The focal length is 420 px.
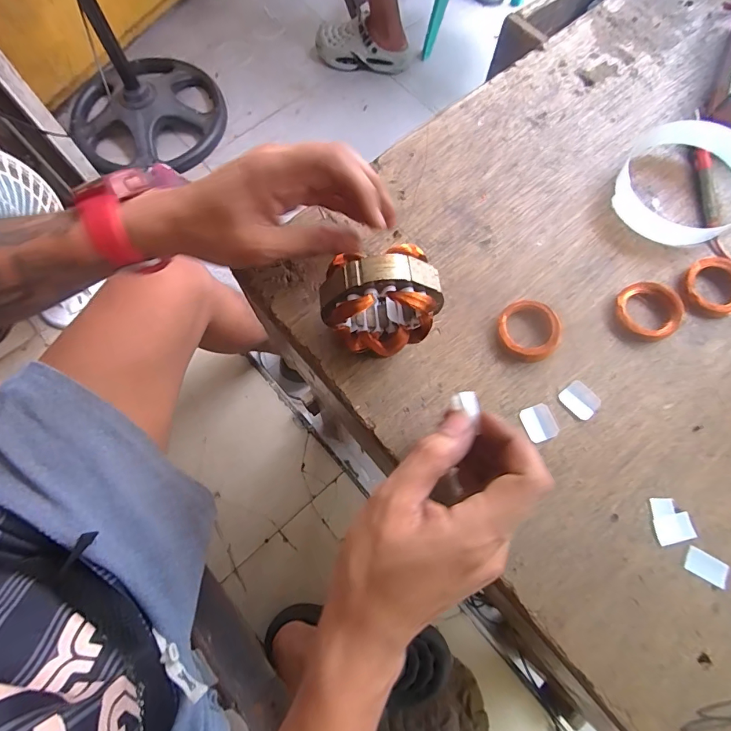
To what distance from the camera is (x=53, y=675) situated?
0.885ft

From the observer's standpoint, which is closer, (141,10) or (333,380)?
(333,380)

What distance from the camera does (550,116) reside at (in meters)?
0.375

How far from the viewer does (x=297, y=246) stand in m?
0.269

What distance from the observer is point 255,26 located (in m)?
1.376

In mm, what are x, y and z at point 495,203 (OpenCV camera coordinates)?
(107, -135, 348)

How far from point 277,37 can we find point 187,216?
147.0 centimetres

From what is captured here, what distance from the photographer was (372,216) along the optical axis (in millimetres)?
256

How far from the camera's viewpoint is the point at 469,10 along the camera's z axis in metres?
1.352

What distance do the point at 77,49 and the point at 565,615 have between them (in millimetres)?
1687

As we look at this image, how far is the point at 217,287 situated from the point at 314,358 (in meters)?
0.309

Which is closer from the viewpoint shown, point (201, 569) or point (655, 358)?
point (655, 358)

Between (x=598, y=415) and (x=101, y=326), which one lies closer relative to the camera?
(x=598, y=415)

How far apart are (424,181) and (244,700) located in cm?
52.6

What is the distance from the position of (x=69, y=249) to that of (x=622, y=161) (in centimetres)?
43.6

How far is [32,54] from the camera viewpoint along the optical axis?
114.3 cm

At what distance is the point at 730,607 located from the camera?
10.36 inches

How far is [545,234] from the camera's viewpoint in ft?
1.111

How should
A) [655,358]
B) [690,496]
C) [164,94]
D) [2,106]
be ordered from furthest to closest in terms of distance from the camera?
[164,94], [2,106], [655,358], [690,496]

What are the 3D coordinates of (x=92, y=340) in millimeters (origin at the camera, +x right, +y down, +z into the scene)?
(-284, -27, 434)

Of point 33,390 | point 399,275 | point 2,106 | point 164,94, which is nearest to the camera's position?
point 399,275

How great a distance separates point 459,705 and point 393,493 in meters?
0.644

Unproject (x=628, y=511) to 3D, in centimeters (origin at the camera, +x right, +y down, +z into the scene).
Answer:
(17.2, 9.6, 27.9)
